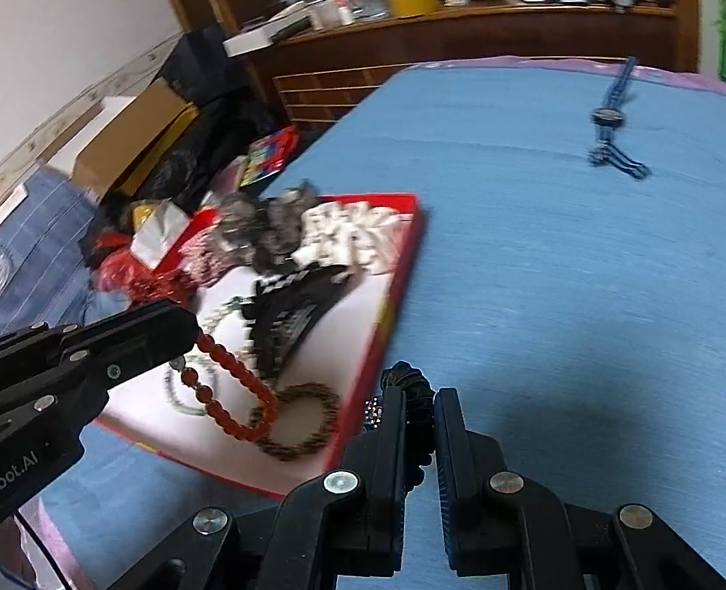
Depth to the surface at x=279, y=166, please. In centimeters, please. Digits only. 108.0
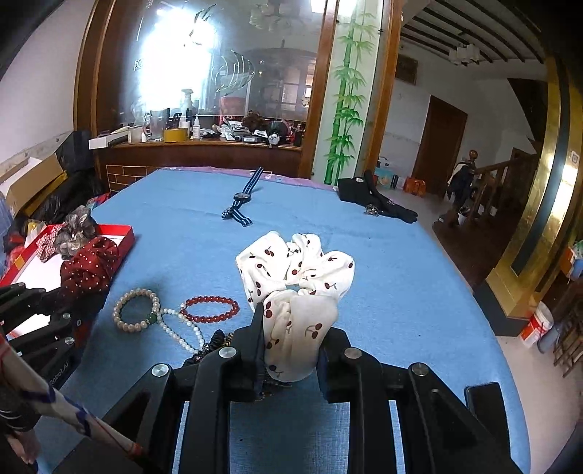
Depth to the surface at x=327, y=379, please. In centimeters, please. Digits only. 6.8
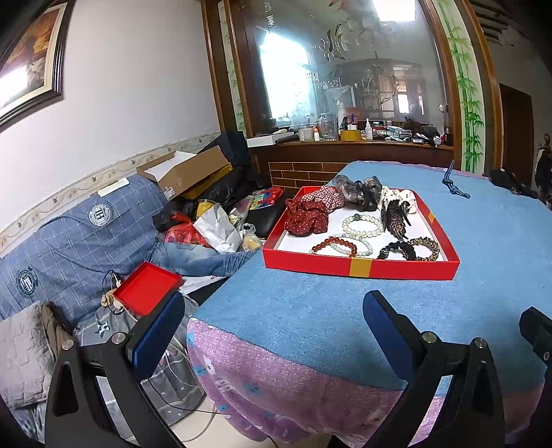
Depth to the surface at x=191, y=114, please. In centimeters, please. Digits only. 140.4
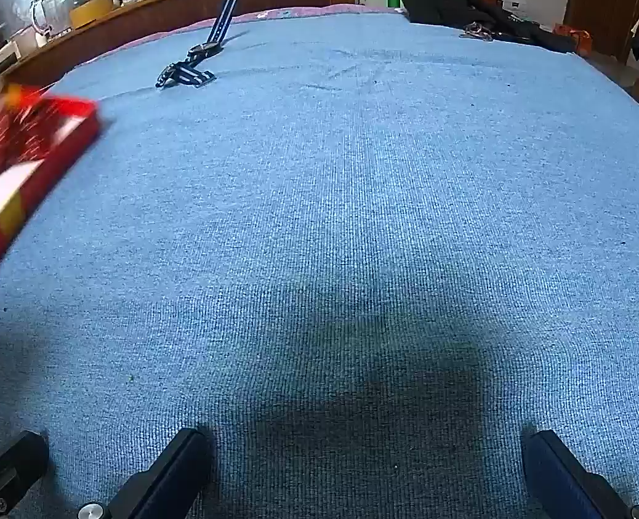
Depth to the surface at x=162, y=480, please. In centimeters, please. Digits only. 7.7
